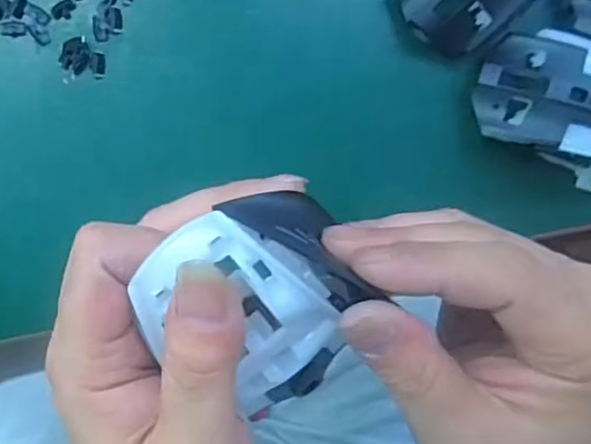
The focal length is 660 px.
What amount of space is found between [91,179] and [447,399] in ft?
0.701

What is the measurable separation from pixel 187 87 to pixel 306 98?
6.5cm

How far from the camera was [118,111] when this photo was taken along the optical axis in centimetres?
34.3

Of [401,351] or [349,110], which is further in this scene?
[349,110]

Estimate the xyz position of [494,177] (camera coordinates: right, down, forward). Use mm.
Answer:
(108, -26, 387)

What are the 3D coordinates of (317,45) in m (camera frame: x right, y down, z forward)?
(0.010, -0.096, 0.359)

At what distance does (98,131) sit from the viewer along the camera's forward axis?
0.340m

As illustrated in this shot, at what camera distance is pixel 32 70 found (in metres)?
0.331

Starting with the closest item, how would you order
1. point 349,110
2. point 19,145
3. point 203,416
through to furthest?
point 203,416 < point 19,145 < point 349,110

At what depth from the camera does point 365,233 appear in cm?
21.6

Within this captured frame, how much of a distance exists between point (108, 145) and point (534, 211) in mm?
240

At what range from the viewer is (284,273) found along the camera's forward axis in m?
0.206

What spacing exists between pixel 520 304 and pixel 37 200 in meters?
0.242

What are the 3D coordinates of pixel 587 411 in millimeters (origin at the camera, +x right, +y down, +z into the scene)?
(87, 57, 220)

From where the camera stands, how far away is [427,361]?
20.9cm

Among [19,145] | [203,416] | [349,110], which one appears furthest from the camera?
[349,110]

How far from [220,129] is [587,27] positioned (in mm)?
200

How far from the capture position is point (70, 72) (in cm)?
33.5

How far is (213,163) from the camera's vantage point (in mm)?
352

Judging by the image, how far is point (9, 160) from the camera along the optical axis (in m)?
0.331

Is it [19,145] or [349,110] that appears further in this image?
[349,110]

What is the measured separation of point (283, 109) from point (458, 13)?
0.331ft

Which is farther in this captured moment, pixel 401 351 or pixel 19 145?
pixel 19 145
